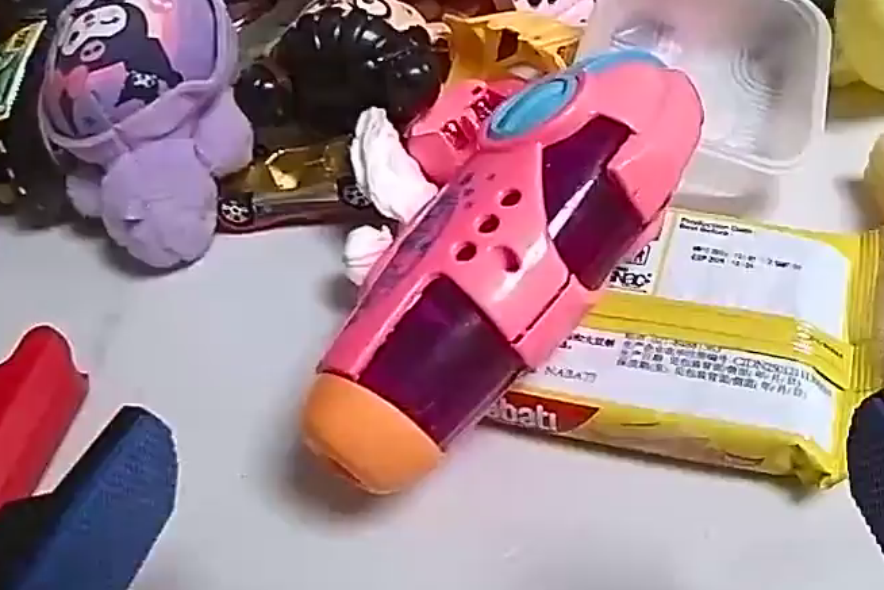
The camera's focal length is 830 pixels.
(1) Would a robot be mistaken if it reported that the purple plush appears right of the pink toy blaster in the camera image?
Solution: yes
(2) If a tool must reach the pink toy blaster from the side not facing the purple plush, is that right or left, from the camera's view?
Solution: right
